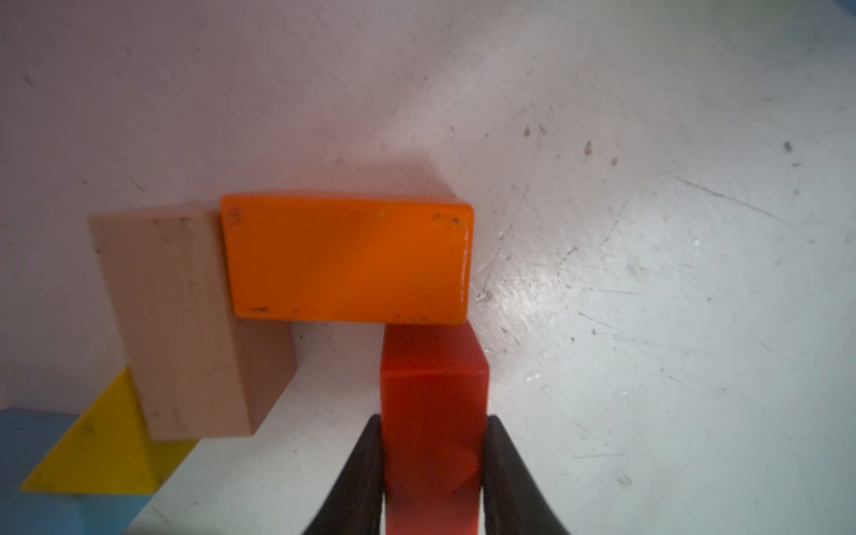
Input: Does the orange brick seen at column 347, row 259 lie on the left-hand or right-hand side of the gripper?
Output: Confirmed: left.
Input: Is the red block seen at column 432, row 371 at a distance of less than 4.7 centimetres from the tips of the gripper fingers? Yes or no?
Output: Yes.
